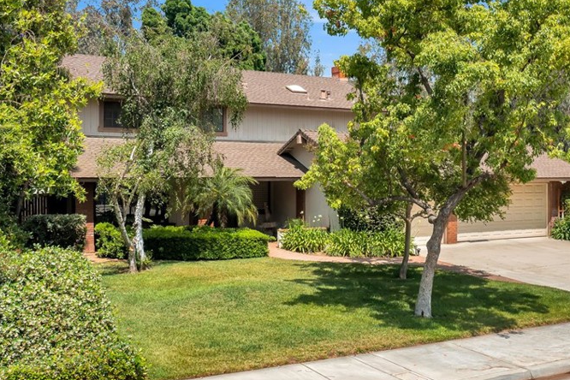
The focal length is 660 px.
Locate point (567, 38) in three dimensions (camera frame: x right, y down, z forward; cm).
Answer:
(444, -239, 1008)

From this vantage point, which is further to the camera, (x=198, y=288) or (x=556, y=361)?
(x=198, y=288)

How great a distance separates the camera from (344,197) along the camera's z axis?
1308cm

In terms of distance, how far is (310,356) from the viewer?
9612 mm

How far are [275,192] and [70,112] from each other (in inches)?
474

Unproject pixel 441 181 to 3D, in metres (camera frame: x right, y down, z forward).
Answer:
(3.10, -0.18, 12.92)

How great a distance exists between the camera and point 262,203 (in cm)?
2498

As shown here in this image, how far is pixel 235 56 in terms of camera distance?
60.4 feet

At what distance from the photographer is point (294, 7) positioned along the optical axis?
49911 millimetres

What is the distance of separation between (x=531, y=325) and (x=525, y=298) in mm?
2356

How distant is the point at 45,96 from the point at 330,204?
19.5 ft

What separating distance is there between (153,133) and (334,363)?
29.7ft

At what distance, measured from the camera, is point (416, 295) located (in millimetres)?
13921

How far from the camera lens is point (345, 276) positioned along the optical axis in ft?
53.4

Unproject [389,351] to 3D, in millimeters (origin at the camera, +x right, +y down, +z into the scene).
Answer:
(1605, 2470, 10047)

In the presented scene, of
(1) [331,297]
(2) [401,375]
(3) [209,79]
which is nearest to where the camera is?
(2) [401,375]

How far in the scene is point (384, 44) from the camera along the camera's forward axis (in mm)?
12034

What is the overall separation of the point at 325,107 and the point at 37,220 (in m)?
11.0

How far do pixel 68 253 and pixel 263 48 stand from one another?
137ft

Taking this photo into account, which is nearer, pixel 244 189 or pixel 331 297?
pixel 331 297

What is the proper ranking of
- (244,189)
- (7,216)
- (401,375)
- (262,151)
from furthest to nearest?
(262,151)
(244,189)
(7,216)
(401,375)

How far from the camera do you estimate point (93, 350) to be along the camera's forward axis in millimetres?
8238

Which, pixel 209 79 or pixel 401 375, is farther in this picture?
pixel 209 79
